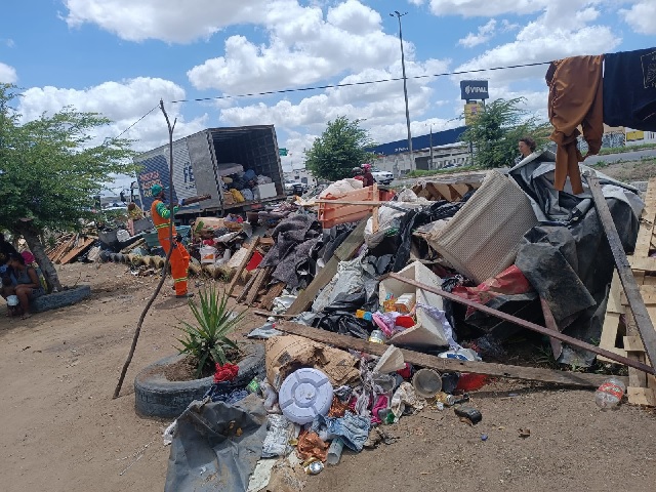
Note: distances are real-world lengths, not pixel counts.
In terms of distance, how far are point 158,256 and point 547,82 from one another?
9119mm

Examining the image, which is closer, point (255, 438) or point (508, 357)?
point (255, 438)

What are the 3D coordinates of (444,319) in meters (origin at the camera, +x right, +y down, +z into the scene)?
(1.07, 0.67, 4.60)

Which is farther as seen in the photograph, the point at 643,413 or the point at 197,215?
the point at 197,215

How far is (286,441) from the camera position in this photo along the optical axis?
11.5ft

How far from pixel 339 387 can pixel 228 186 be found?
1183 cm

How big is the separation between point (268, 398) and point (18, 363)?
4.23m

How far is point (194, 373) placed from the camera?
448cm

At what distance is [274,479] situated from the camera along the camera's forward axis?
318 cm

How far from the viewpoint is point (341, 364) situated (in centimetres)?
396

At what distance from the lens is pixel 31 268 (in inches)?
362

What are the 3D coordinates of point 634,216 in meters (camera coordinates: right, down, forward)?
(3.08, -0.29, 5.04)

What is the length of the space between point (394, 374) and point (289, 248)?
4.07 m

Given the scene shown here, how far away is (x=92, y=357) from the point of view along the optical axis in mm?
6098

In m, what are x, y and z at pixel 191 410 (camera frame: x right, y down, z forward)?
(-0.92, 1.10, 3.37)

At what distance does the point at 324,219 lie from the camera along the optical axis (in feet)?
24.7

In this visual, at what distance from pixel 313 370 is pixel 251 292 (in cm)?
390

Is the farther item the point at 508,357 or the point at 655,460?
the point at 508,357

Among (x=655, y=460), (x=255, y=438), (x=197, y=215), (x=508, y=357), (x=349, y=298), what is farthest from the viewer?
(x=197, y=215)

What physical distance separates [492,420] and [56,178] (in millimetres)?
8575

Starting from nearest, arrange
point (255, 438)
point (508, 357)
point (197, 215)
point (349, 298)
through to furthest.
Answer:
1. point (255, 438)
2. point (508, 357)
3. point (349, 298)
4. point (197, 215)

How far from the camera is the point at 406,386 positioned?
393 cm

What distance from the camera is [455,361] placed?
402 centimetres
